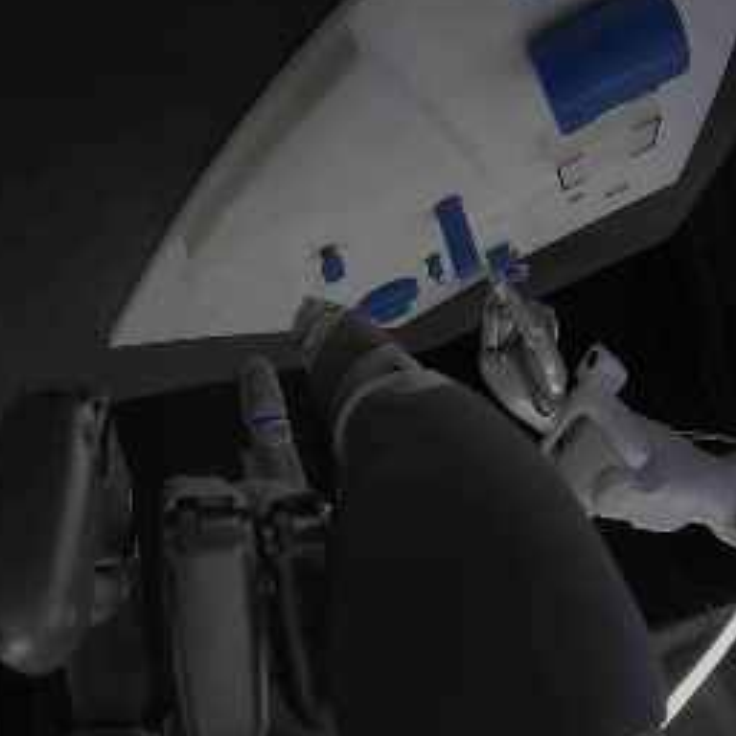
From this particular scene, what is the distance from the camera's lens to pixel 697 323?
1.087 m

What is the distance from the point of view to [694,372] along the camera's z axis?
3.601ft

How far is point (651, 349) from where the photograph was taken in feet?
3.794

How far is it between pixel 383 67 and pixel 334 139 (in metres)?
0.029

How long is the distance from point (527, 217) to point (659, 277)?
1.236 meters

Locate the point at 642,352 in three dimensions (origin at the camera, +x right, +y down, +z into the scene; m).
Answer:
(0.958, -0.075, 1.162)

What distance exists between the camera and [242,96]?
13.3 cm

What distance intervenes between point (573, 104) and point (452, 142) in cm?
5.7

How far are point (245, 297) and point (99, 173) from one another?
145mm

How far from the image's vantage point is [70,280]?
0.167 m

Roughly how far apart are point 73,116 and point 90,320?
13.7 centimetres

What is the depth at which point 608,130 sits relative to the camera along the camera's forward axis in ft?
0.602

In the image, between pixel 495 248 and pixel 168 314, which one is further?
pixel 495 248

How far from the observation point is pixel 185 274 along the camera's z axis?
20.7 centimetres

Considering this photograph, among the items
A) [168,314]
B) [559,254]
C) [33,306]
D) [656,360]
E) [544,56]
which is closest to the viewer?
[544,56]

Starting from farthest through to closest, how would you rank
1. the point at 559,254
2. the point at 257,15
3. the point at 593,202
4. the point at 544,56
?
the point at 559,254
the point at 593,202
the point at 544,56
the point at 257,15

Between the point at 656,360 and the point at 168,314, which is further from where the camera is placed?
the point at 656,360

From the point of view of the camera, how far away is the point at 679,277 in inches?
43.81

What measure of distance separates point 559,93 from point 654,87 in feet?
0.138

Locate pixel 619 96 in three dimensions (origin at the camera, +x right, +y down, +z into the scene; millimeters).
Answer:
(102, -93, 128)

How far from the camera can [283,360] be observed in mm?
478

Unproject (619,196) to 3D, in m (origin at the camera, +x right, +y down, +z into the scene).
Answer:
(0.246, -0.143, 0.328)

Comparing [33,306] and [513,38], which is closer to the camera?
[513,38]
